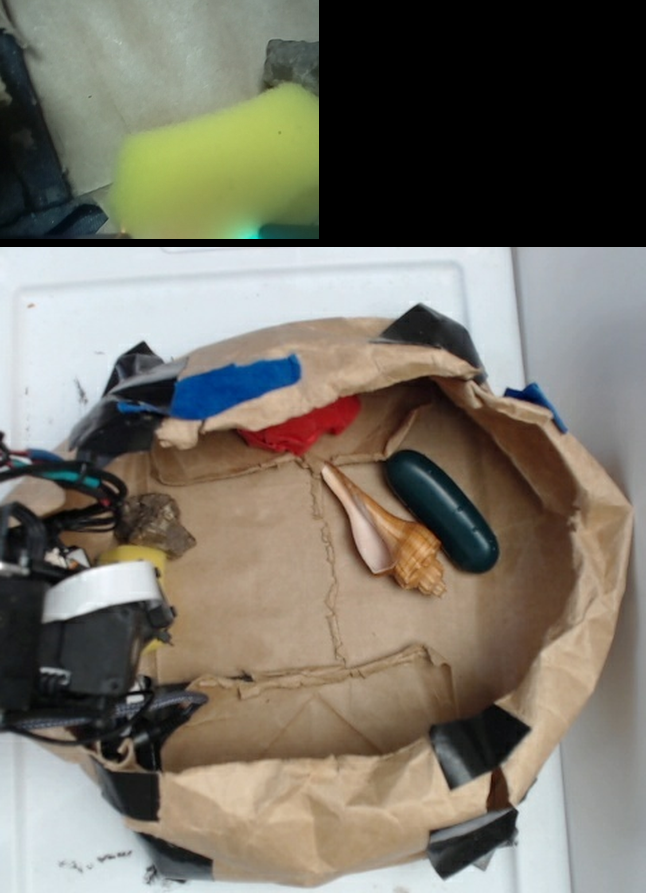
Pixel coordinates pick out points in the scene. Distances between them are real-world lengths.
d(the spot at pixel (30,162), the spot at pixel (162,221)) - 1.5 in
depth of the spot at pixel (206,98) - 3.2 in
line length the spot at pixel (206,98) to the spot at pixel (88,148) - 1.4 in
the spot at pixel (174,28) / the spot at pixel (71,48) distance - 1.1 in
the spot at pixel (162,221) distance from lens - 3.0 in
